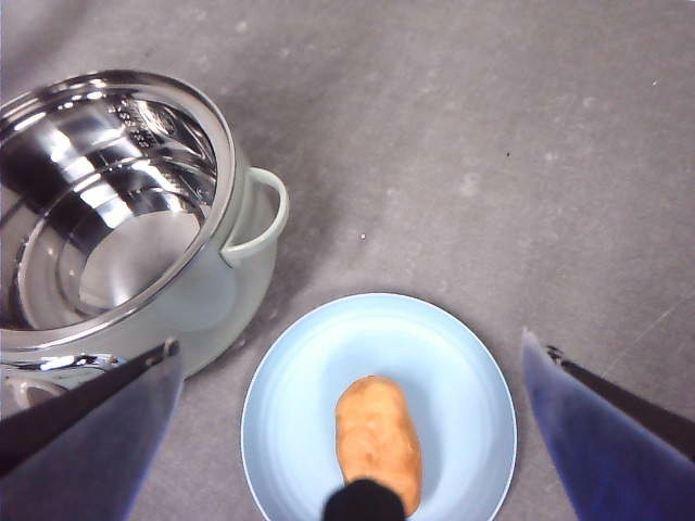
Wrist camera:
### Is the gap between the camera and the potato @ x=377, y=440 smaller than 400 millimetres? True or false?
true

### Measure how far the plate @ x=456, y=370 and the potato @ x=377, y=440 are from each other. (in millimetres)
97

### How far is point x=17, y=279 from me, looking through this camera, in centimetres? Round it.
40

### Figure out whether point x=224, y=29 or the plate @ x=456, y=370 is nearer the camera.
plate @ x=456, y=370

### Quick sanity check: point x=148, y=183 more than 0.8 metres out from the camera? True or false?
false

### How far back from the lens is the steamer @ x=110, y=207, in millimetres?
460

